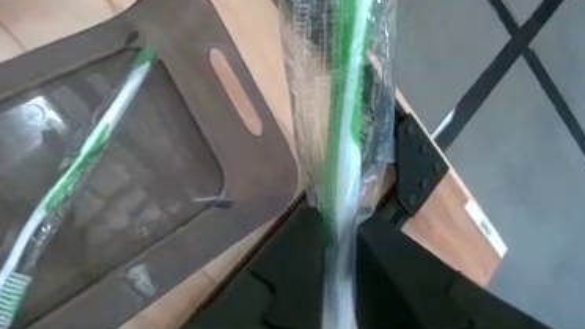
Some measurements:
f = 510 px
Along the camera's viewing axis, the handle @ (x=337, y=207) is 4.0 inches out.
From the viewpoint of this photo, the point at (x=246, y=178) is 14.4 inches away.
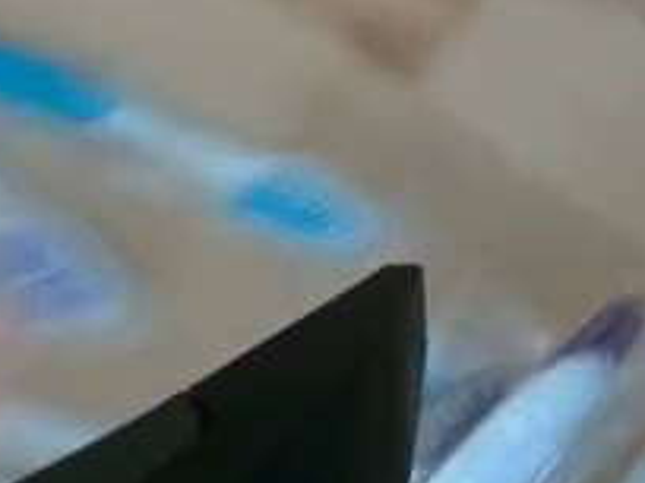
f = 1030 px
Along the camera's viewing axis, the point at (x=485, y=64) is 8.2 inches out.
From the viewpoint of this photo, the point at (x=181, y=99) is 9.1 inches away.
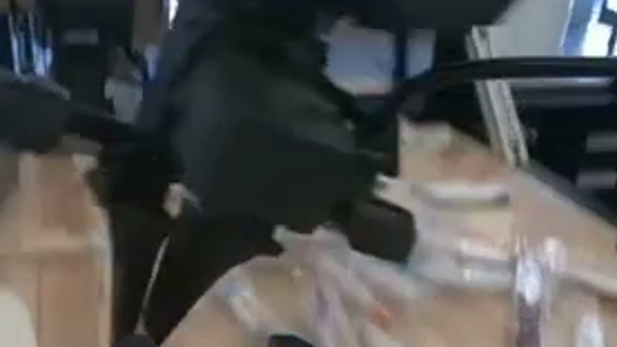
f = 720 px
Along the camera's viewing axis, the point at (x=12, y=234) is 18.7 inches out.
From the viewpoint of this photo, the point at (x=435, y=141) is 27.8 inches away.
